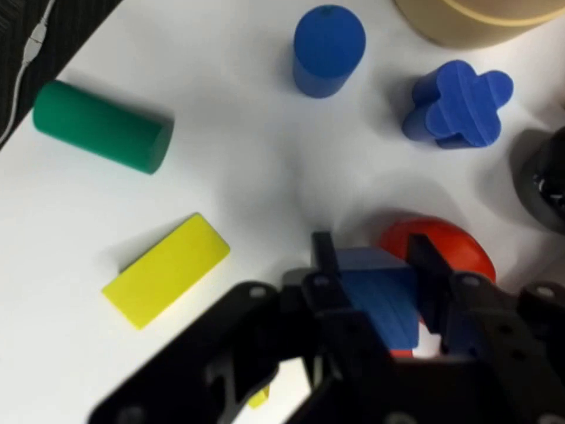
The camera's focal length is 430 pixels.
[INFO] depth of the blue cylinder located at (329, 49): 17.4 cm
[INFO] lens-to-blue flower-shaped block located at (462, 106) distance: 19.7 cm
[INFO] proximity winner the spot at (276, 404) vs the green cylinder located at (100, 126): the green cylinder located at (100, 126)
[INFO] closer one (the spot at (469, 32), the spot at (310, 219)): the spot at (469, 32)
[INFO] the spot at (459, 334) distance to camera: 11.0 cm
